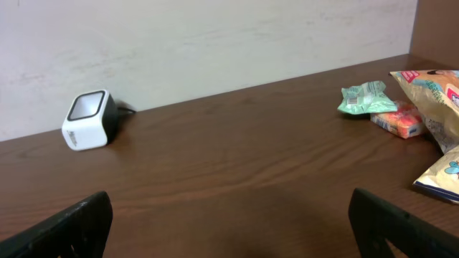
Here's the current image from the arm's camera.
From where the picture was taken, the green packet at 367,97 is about 40.3 centimetres away.
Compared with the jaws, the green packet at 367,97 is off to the right.
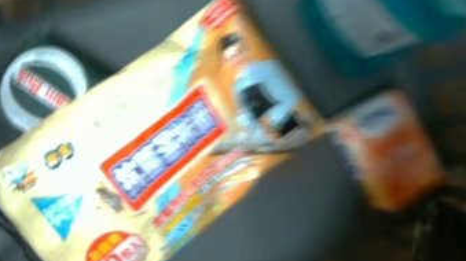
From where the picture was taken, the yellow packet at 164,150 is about 29.0 centimetres away.
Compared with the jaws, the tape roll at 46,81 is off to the left.
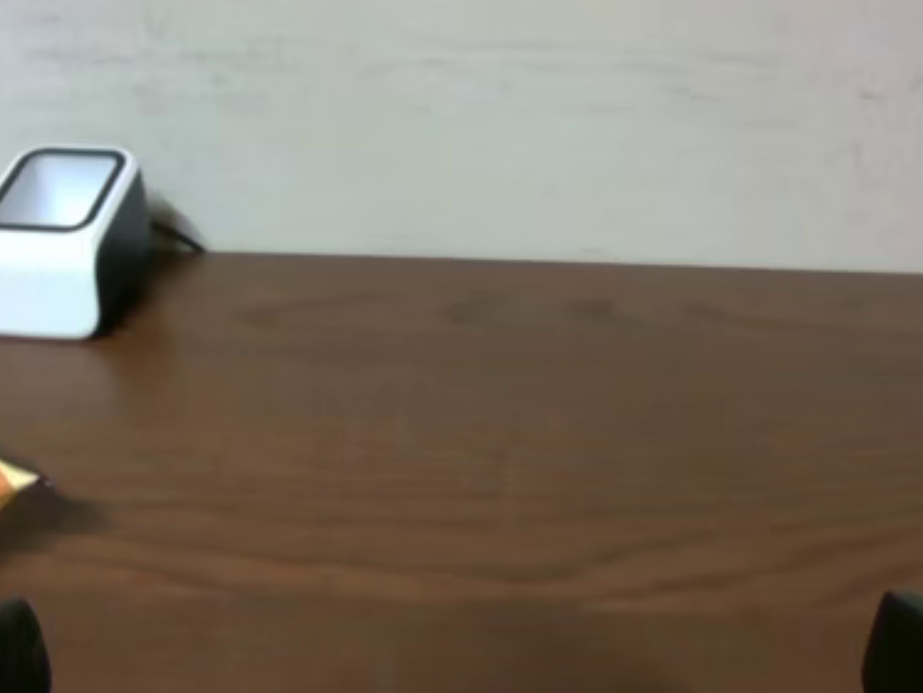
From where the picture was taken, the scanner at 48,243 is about 46.2 centimetres away.
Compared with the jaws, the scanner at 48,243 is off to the left.
